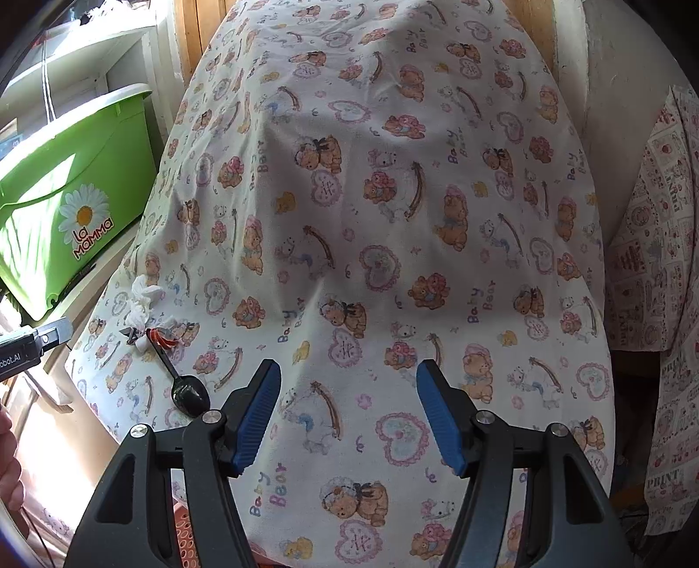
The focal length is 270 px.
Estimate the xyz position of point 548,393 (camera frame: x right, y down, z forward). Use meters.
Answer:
(0.149, 0.074, 0.149)

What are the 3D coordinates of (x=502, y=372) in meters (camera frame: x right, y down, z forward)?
(0.114, 0.058, 0.170)

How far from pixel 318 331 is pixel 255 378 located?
91 millimetres

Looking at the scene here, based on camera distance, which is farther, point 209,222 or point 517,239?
point 209,222

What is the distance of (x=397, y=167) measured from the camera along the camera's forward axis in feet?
0.563

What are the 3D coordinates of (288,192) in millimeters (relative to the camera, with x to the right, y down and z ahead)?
(-47, -79, 193)

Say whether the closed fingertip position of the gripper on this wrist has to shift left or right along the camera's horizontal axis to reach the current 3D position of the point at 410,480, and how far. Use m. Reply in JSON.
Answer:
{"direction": "right", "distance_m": 0.035}

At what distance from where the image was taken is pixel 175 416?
16.2cm

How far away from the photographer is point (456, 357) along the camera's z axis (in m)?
0.185

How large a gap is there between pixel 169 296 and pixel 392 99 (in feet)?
0.969

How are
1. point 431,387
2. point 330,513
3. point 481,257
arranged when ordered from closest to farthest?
point 431,387 < point 330,513 < point 481,257

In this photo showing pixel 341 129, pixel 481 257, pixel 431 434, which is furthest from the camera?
pixel 481 257

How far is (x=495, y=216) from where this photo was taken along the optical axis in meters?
0.191

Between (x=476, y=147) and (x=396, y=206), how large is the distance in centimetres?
10.1

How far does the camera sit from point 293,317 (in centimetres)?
21.8

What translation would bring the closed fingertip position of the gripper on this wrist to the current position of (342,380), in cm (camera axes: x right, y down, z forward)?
(-0.6, 2.1, 4.6)

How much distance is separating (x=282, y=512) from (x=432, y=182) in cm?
23.5

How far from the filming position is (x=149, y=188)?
1.355 ft

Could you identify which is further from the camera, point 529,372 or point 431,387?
point 529,372

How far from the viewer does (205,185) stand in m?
0.227

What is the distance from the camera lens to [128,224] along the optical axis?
0.405 meters

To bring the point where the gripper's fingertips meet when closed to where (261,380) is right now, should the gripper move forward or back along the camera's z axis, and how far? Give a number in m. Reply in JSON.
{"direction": "back", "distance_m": 0.033}

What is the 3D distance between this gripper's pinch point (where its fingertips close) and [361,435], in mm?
56

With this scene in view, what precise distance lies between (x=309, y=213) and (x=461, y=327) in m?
0.151

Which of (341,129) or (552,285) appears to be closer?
(341,129)

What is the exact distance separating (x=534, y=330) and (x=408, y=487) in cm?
16.4

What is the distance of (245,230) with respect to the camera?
0.209 m
